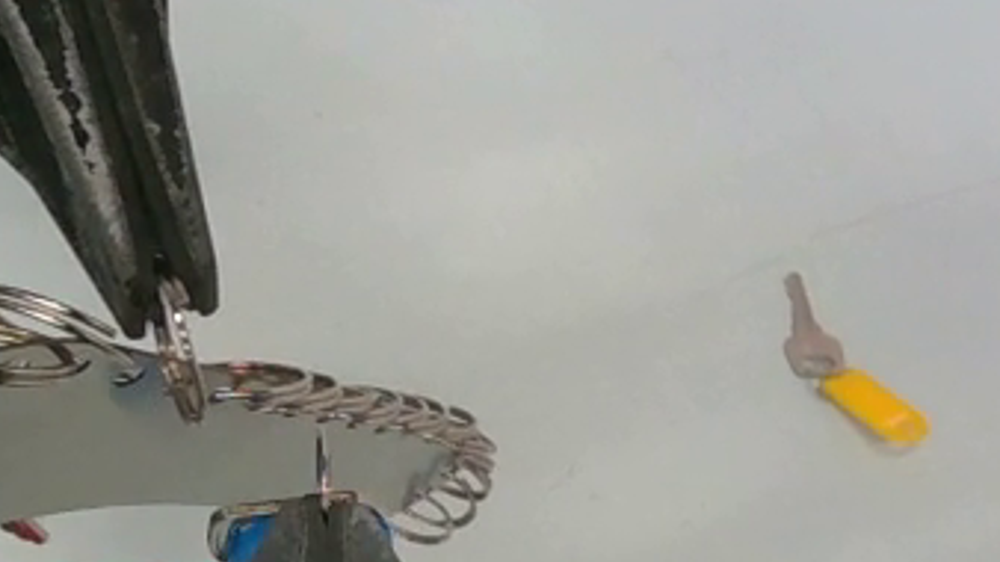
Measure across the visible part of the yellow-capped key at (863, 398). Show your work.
Physical size ≈ 4.4 cm
Opposite edges: (830, 375), (922, 440)
Apparent size = √((922 - 830)² + (440 - 375)²) = 113 px
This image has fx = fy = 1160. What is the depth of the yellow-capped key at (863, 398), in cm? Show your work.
Distance = focal length · physical size / apparent size = 1160 · 4.4 / 113 = 45.2 cm
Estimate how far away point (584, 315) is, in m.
0.480
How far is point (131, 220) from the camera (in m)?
0.143
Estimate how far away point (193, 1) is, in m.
0.518
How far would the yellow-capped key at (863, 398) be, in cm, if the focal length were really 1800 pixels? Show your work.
Distance = focal length · physical size / apparent size = 1800 · 4.4 / 113 = 70.1 cm
